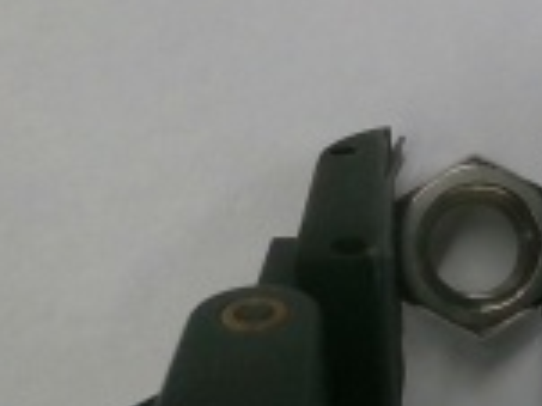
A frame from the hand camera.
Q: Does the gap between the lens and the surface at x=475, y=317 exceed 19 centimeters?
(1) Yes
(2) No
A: (2)
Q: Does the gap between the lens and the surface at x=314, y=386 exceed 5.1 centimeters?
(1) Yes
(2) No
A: (1)
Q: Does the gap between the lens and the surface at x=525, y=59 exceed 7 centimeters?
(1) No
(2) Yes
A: (2)
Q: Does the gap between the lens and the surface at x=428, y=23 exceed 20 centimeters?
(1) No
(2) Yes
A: (1)
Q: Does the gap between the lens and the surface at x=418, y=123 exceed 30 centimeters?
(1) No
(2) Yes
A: (1)
